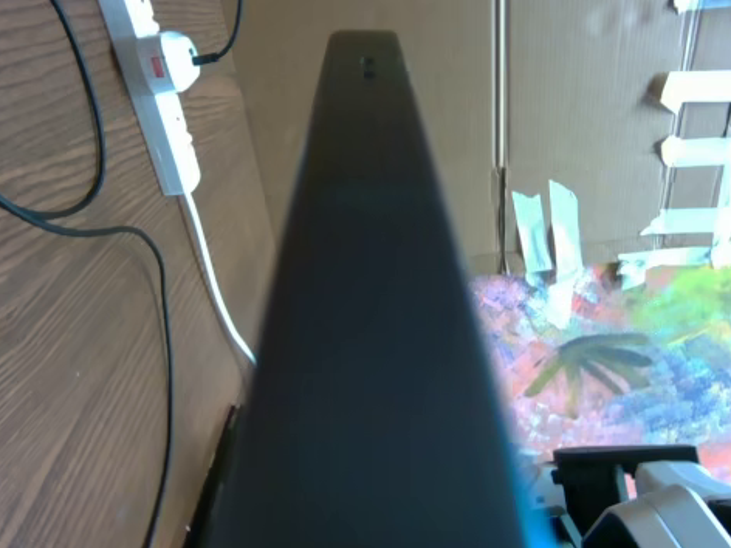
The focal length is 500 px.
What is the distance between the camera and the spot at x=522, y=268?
Close to 104 cm.

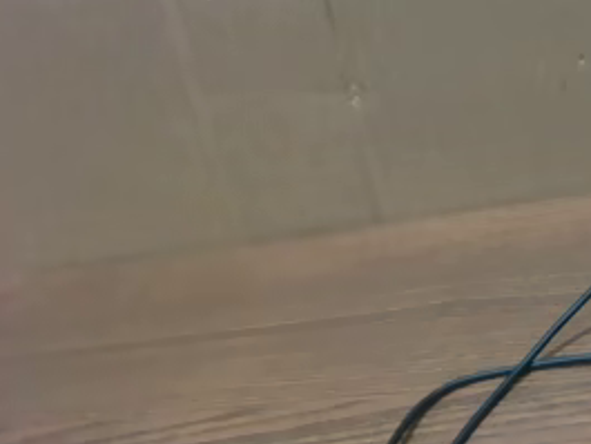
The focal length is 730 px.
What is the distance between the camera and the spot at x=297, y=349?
Close to 50 cm.

